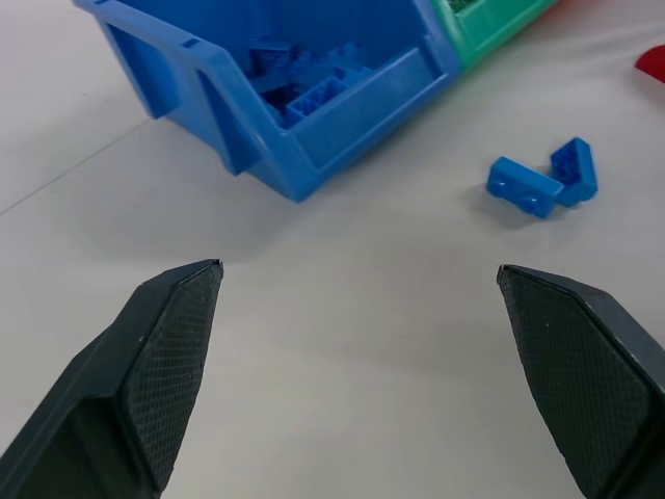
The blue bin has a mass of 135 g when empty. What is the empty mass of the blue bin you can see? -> 135 g
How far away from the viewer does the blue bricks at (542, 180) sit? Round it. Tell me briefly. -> Estimated at 7 inches.
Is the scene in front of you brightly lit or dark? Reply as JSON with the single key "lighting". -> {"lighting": "bright"}
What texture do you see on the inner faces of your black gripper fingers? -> A fine grid-like texture
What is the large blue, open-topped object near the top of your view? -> It is a plastic storage bin with some small blue pieces inside.
